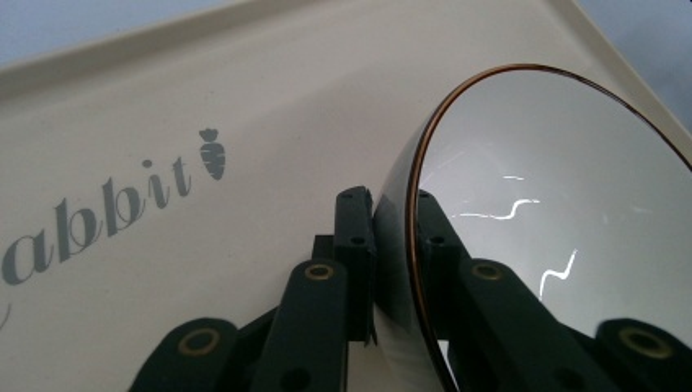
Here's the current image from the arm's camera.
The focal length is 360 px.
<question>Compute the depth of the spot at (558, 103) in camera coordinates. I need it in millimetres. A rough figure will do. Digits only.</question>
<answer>99</answer>
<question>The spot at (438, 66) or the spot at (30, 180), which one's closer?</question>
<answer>spot at (30, 180)</answer>
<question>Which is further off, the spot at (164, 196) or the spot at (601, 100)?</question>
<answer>spot at (164, 196)</answer>
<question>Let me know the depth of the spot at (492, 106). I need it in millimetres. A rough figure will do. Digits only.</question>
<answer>100</answer>
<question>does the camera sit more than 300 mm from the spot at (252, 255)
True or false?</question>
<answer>false</answer>
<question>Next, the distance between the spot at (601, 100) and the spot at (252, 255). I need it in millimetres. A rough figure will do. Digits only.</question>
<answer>115</answer>
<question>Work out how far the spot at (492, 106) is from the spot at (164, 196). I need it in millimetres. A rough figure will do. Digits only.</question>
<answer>107</answer>
